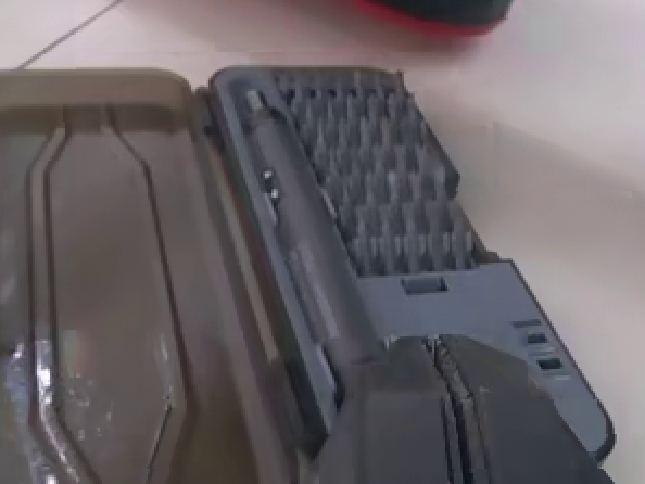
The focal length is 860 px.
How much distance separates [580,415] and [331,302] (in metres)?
0.075

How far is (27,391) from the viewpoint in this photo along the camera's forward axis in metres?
0.223

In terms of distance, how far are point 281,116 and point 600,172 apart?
0.442 ft

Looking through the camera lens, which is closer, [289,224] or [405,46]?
[289,224]

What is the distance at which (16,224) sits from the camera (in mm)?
274

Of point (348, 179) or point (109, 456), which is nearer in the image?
point (109, 456)

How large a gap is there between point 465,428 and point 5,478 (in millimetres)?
163

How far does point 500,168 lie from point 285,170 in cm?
10.2

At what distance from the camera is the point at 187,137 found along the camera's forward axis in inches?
12.66

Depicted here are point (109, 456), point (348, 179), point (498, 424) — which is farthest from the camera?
point (348, 179)

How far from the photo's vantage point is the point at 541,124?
1.225 feet

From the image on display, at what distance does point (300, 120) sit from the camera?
318 millimetres

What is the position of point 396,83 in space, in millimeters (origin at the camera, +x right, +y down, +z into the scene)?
(30, -64, 350)

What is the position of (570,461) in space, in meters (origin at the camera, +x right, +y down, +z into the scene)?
(0.020, 0.018, 0.069)

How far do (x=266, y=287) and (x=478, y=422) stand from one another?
184 millimetres

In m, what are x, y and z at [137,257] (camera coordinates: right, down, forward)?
(-0.057, 0.005, 0.268)

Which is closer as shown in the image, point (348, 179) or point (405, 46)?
point (348, 179)

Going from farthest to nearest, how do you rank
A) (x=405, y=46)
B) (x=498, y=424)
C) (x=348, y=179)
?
1. (x=405, y=46)
2. (x=348, y=179)
3. (x=498, y=424)

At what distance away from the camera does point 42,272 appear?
259mm

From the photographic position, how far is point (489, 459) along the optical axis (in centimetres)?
6.8

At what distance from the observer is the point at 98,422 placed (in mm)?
218

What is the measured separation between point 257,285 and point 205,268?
19mm

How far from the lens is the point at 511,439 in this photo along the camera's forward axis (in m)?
0.070
